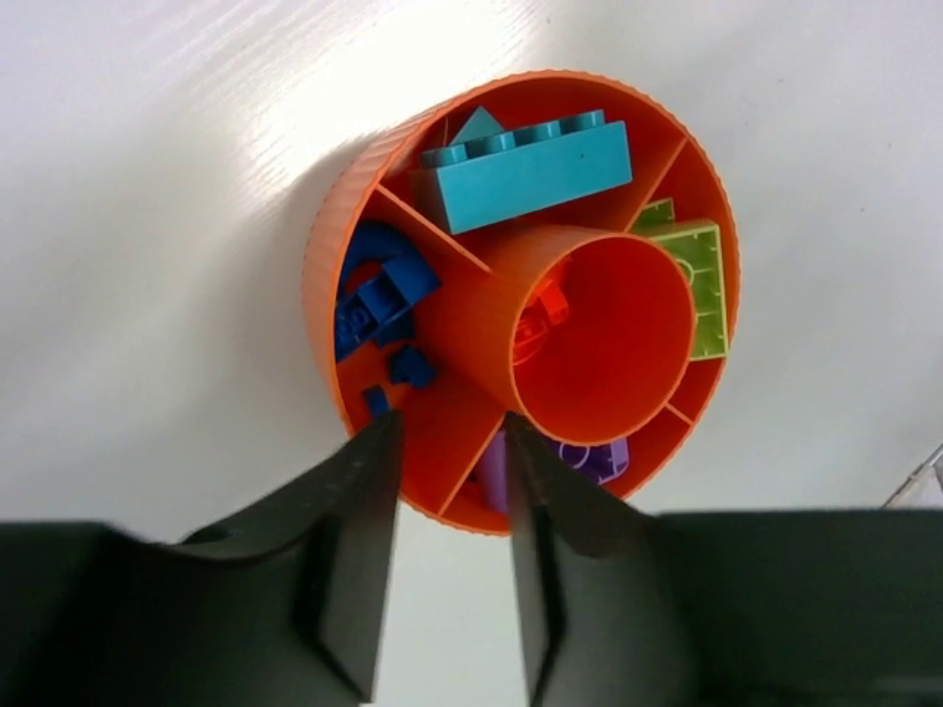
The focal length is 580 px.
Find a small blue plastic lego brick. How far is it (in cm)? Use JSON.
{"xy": [410, 367], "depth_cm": 22.8}
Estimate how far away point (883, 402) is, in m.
0.42
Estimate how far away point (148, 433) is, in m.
0.23
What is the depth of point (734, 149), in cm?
30.7
